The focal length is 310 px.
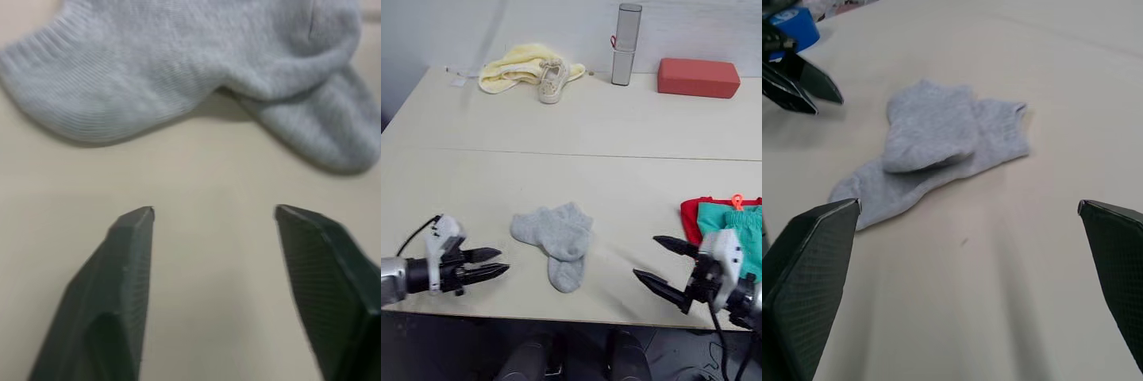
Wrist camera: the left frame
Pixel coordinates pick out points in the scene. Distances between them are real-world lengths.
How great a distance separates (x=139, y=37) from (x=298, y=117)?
92 mm

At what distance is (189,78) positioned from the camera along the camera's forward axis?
153mm

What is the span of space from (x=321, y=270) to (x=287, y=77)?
129mm

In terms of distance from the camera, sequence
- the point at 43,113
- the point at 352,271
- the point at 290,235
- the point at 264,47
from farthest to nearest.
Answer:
the point at 264,47
the point at 43,113
the point at 290,235
the point at 352,271

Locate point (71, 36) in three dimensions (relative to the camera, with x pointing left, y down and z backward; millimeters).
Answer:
(55, -71, -142)

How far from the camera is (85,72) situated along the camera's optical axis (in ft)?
0.451

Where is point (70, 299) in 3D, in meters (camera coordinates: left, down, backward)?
(0.024, 0.021, -0.061)

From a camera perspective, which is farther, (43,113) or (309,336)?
(43,113)

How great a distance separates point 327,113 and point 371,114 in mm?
35

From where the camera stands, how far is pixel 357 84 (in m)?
0.194

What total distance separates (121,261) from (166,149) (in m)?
0.079

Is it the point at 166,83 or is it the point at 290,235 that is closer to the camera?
the point at 290,235

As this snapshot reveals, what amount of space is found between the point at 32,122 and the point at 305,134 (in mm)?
130

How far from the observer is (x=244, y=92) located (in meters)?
0.160

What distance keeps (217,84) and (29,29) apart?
3.54 inches

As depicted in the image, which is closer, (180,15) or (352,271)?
(352,271)

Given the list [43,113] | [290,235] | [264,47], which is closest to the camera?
[290,235]

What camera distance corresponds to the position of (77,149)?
0.407 ft

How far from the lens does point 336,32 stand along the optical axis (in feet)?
0.567

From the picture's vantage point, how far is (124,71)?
143 mm

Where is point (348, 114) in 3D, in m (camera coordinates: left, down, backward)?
(-0.089, -0.043, -0.181)

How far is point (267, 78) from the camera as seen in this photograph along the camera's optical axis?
0.168 meters

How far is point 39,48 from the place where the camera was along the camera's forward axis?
0.135 m
